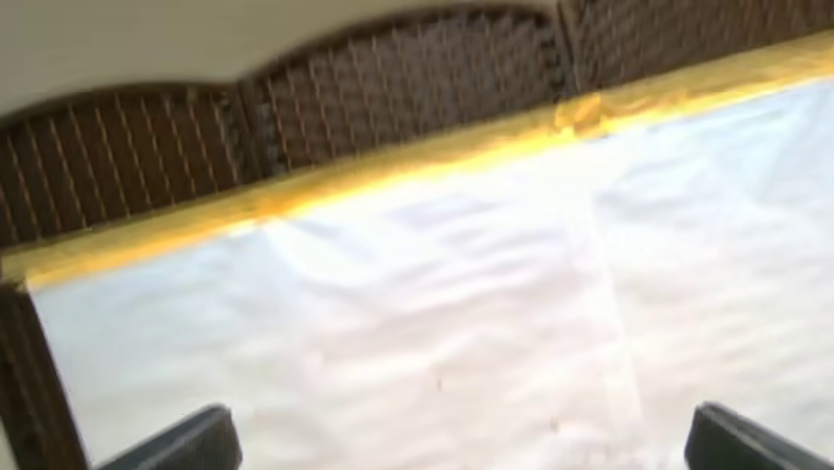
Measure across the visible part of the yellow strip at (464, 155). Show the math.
Physical size ≈ 6.1 cm
Endpoints: (458, 131), (468, 170)
Size in the image = √((468 − 458)² + (170 − 131)²) = 40 px
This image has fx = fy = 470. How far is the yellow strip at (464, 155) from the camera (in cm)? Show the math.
Distance = focal length × physical size ÷ size in the image = 470 × 6.1 ÷ 40 = 71.7 cm
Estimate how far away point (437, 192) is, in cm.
71.3
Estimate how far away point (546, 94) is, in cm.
72.2
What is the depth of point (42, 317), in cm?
71.0
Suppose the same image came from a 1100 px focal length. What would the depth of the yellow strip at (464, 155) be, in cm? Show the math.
Distance = focal length × physical size ÷ size in the image = 1100 × 6.1 ÷ 40 = 167.8 cm
